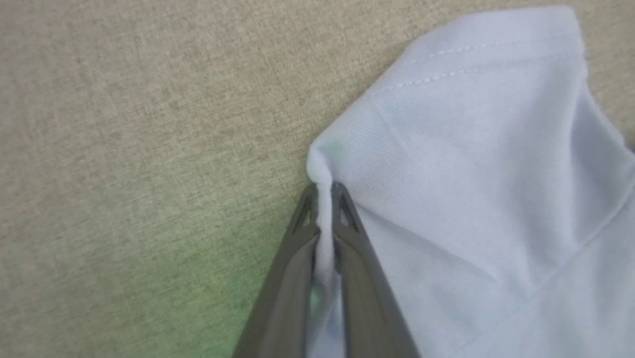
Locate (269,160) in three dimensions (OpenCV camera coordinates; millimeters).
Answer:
(-16, -7, 90)

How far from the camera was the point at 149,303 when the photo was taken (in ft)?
0.30

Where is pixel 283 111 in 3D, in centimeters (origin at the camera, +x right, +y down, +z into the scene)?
(-1.1, -2.3, 9.0)

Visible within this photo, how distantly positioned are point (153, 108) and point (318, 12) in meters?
0.07

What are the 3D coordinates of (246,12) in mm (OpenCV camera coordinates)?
(-24, -57, 89)

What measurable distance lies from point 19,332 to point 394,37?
16.9 cm

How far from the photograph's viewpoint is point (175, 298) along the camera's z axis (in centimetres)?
9.1

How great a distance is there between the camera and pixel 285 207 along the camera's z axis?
9.1 cm

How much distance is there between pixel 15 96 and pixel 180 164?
64 mm

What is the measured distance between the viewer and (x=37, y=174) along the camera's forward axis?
88mm

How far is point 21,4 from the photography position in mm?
87

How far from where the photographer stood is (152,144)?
0.09 m

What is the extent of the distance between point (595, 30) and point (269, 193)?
0.14 m

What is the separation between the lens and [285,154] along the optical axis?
0.298ft

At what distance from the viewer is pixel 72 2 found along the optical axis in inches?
3.45

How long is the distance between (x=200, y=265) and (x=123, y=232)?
0.093 feet

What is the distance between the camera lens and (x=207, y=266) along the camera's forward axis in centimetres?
9.1

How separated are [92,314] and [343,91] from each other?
0.379 ft
